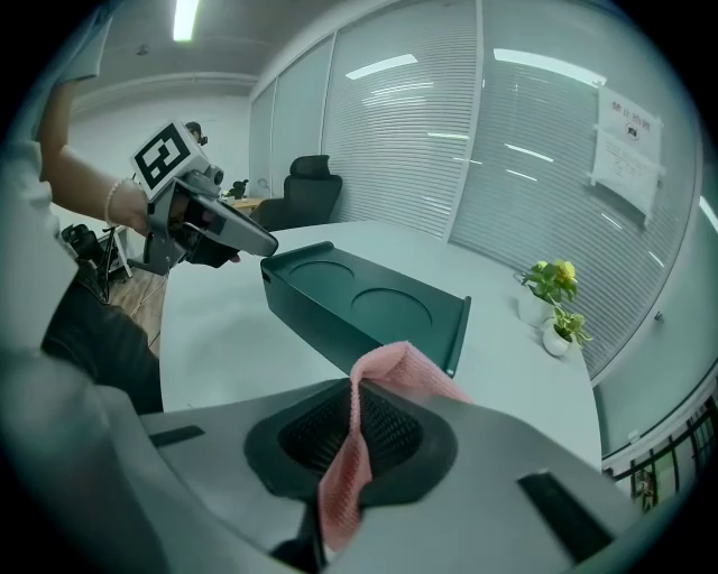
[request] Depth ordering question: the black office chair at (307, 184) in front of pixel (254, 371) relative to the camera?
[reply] No
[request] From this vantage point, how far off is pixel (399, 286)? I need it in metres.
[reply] 0.20 metres
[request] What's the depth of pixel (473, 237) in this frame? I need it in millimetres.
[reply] 661 millimetres
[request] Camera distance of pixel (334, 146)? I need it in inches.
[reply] 38 inches
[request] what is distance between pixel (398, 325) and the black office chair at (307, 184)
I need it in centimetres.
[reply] 127 centimetres
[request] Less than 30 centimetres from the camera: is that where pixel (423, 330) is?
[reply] Yes
